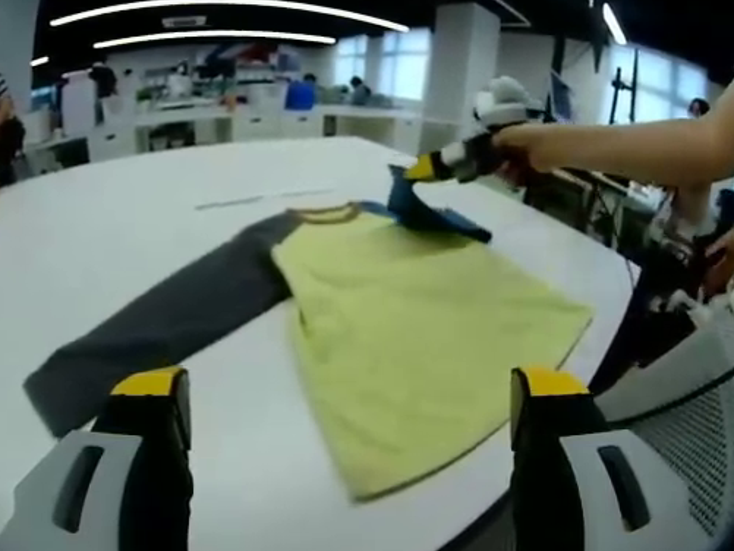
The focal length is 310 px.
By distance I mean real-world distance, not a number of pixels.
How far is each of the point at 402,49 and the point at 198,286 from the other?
18.839 feet

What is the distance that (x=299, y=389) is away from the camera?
0.233 m

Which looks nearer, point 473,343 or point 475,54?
point 473,343

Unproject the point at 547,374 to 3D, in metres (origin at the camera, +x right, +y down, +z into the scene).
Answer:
(0.063, 0.036, 0.091)

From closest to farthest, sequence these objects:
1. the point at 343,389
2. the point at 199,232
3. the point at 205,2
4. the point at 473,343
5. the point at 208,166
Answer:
the point at 343,389, the point at 473,343, the point at 199,232, the point at 208,166, the point at 205,2

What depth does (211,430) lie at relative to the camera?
0.607ft

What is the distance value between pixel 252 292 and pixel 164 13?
5892 mm

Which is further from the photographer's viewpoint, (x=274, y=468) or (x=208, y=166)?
(x=208, y=166)

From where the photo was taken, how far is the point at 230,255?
378 millimetres

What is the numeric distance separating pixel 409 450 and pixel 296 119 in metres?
2.628

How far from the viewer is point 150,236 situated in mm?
390

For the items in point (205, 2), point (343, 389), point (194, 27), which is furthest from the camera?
point (194, 27)

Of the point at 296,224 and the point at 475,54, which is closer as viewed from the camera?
the point at 296,224

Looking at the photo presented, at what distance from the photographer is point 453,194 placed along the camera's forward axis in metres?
0.708

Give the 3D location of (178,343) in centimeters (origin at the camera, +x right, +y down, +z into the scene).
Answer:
(-17.2, 6.7, 24.4)

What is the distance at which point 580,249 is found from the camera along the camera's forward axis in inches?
20.93

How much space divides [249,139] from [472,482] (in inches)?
100.41

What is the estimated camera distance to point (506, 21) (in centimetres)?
322.1

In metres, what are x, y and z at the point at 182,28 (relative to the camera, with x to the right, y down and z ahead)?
(-3.196, -4.230, 3.384)

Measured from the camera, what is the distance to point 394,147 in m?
3.091

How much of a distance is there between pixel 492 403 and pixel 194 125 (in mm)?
5065

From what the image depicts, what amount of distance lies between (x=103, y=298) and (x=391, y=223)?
446mm

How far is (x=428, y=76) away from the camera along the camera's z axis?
12.832 ft
